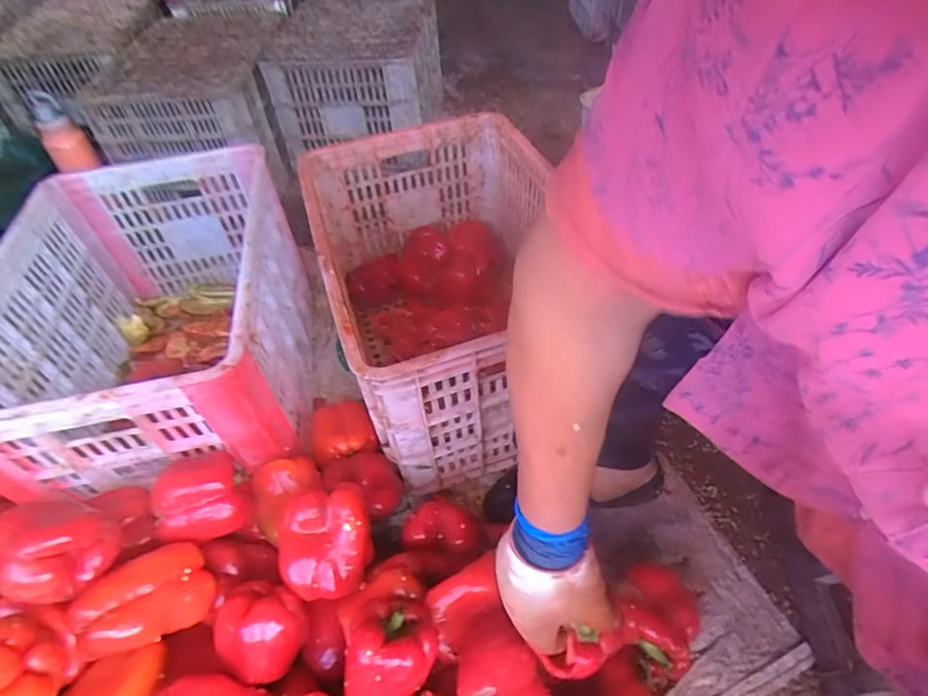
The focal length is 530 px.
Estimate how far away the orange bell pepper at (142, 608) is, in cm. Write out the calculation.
Edge pixels: (74, 633), (210, 572)
Real size ~ 15.1 cm
Size in pixels = sqrt((210 - 74)**2 + (633 - 572)**2) = 149 px
Distance from the camera = focal length * real size / size in pixels = 530 * 15.1 / 149 = 53.7 cm
